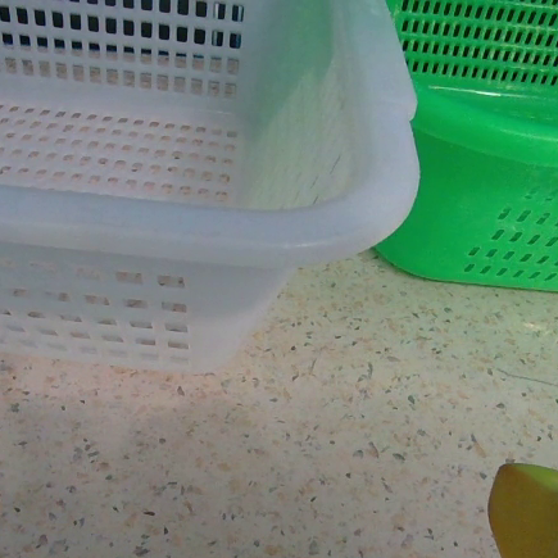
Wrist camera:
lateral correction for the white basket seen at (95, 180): left
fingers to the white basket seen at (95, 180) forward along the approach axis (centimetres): 20
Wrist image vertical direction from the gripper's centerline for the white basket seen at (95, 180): up
